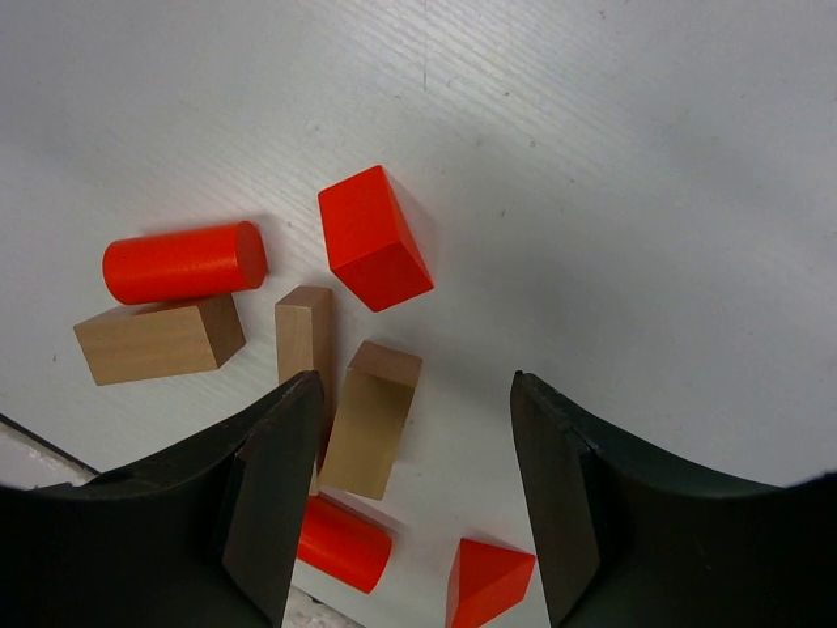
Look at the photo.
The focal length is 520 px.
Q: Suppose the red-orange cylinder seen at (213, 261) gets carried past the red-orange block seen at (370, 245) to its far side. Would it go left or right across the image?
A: Right
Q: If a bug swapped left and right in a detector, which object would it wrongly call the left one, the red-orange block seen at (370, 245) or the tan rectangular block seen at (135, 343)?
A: The red-orange block
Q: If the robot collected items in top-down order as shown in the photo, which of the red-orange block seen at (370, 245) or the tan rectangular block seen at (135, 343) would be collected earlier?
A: The red-orange block
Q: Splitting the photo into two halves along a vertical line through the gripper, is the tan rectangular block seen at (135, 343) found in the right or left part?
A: Left
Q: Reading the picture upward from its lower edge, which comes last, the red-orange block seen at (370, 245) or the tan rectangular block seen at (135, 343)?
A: The red-orange block
